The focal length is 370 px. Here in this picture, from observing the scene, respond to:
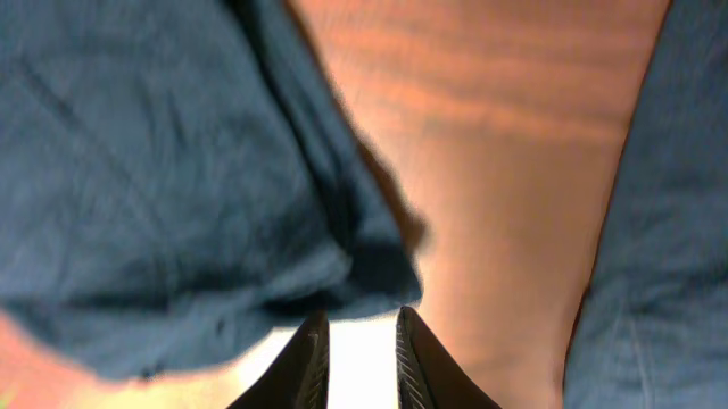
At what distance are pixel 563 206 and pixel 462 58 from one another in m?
0.117

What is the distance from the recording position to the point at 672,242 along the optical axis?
0.779ft

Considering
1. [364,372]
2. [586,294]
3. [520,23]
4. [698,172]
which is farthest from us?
[364,372]

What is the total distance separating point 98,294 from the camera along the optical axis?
0.907 feet

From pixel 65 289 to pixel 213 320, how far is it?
0.123 metres

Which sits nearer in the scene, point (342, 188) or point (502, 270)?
point (342, 188)

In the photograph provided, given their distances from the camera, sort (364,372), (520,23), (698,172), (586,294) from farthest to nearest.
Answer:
1. (364,372)
2. (586,294)
3. (698,172)
4. (520,23)

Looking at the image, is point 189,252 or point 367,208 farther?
point 189,252

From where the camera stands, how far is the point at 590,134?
0.715ft

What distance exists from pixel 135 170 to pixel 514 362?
0.319 metres

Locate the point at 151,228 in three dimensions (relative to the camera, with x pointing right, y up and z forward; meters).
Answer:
(-0.146, -0.018, 0.256)

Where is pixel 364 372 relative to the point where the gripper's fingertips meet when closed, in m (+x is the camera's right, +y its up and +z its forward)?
(0.003, -0.109, 0.217)

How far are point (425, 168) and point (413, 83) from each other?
0.172 ft

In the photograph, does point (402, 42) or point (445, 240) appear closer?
point (402, 42)

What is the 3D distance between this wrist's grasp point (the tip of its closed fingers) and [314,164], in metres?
0.151

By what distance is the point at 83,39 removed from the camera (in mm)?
205

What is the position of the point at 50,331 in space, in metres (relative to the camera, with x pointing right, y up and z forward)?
(-0.244, -0.101, 0.288)

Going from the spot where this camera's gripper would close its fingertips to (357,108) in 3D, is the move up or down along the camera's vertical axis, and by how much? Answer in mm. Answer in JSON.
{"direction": "up", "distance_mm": 90}

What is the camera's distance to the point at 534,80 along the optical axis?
20.6cm

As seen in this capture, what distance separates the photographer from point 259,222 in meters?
0.248

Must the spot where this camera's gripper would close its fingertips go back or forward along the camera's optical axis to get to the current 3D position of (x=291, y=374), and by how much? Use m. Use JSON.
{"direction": "back", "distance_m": 0.032}

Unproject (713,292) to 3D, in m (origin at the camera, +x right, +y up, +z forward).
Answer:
(0.234, -0.059, 0.242)

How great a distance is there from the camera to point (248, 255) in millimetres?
254

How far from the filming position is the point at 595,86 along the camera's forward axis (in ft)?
0.677

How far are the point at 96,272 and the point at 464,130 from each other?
281 mm

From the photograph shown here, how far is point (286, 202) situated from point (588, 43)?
0.645ft

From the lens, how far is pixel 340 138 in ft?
0.730
